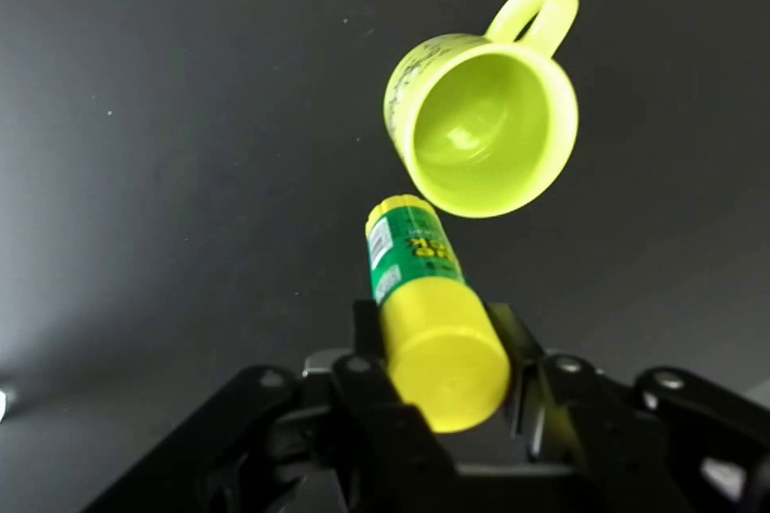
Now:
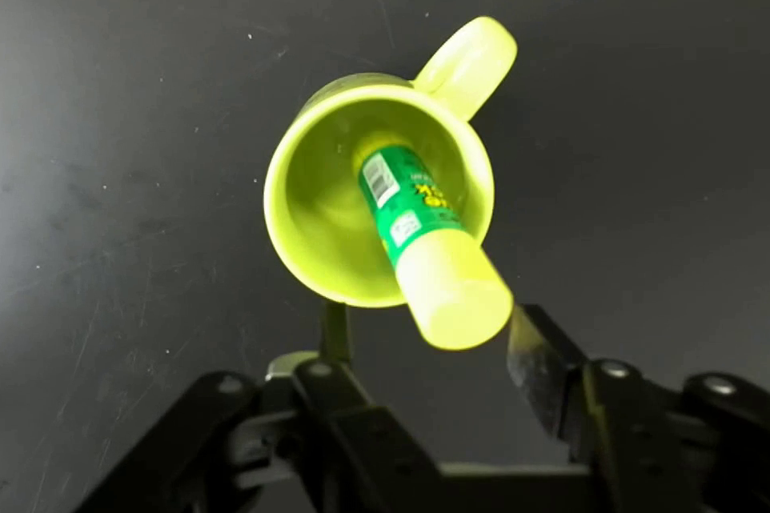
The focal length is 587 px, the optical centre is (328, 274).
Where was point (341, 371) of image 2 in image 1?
on the gripper
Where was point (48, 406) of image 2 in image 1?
[201, 356]
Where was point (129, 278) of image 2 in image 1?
[260, 237]
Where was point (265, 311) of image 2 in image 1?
hidden
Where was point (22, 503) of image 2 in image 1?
hidden
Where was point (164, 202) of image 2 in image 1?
[285, 169]
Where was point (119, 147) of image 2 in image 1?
[245, 129]
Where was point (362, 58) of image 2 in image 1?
[438, 23]
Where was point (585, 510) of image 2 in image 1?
on the gripper
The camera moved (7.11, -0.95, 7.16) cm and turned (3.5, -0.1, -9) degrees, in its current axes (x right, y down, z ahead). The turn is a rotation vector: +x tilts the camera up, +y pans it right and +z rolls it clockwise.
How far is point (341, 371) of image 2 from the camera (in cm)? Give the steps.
In image 1: it moves with the camera, so can't triangulate
Depth by eye ~ 12.6 cm
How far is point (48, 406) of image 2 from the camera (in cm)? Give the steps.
In image 1: (201, 356)
Lens distortion: small
With the camera's turn undone = (201, 356) rotated by (-3.5, 0.1, 9) degrees = (187, 372)
Disparity in x = 187 - 48 = 139 px
Pixels from centre = 187 - 328 = -141 px
Depth = (focal length * move right - pixels from centre * move ahead) / disparity = (587 * 7.11 - (-141) * 7.16) / 139 = (4173.57 - (-1009.56)) / 139 = 5183.13 / 139 = 37.3 cm
